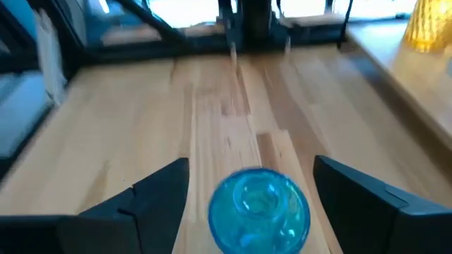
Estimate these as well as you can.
What advance is still needed to bring the fingertips level with the blue vase at (259, 218)?
=> 18 mm
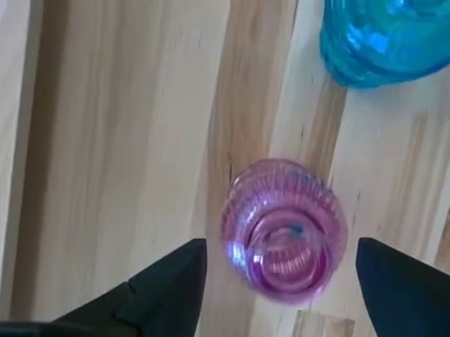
What advance is still needed to bring the fingertips level with the pink ribbed vase at (299, 243)?
=> 22 mm
